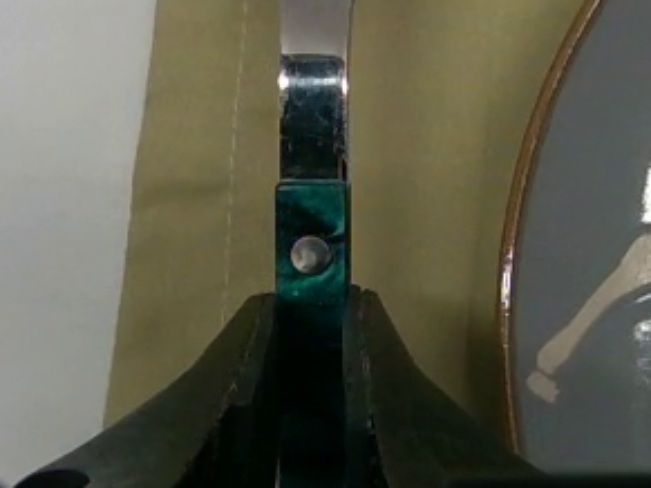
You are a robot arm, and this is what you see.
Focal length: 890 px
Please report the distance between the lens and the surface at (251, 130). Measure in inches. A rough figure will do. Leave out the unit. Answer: 7
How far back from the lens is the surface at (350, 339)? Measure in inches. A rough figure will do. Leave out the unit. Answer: 5
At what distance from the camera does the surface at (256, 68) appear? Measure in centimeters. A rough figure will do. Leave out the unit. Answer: 19
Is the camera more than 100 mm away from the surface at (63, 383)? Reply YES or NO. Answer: YES.
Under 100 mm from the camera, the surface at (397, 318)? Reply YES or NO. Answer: NO.
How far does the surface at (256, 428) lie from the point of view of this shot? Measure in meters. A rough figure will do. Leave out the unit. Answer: 0.10
